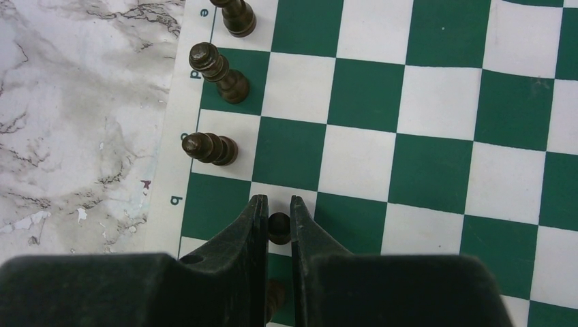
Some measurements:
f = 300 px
Of the point at (122, 55) and the point at (459, 119), which has the smaller depth? The point at (459, 119).
Is the point at (467, 163) or is the point at (150, 189) the farther one from the camera? The point at (150, 189).
Could you estimate how far the point at (29, 230) is from the camera? (Unit: inches) Roughly 7.3 inches.
How far does the point at (150, 189) sit from the point at (459, 119)? (Unit: inches) Roughly 6.9 inches.
how far away is the point at (197, 117) from the camera in this shot
(Unit: inches) Roughly 6.8 inches.
